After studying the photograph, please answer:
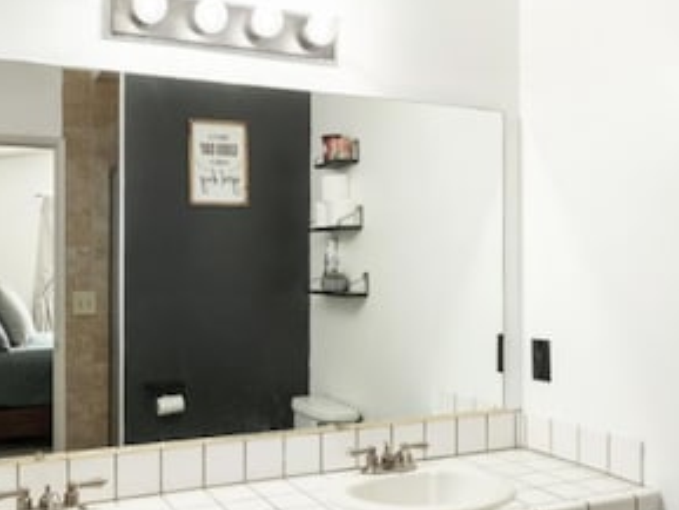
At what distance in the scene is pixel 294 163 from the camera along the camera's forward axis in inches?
81.2

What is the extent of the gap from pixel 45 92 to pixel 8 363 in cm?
65

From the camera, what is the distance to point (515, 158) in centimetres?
233

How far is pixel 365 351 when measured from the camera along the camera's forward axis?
7.02 feet

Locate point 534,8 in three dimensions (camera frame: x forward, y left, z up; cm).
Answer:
(229, -57, 73)

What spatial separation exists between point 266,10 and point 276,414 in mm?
1070

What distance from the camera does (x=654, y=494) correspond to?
1861 mm

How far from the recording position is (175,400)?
187 cm

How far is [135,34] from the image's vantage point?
1.83 m

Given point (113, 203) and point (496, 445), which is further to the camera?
point (496, 445)

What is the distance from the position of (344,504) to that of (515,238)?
1015 mm

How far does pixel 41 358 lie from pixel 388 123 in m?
1.15

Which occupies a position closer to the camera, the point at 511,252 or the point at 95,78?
the point at 95,78

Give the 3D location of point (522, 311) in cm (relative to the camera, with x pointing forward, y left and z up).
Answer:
(230, -55, -17)

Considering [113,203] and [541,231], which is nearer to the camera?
[113,203]

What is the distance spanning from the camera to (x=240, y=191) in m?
2.01

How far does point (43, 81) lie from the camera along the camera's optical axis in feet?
5.73

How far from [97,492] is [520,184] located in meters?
1.50

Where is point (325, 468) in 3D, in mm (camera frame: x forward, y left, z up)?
(1997, 41, -581)

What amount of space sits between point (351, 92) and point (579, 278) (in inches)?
32.2

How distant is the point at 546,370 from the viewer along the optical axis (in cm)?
221
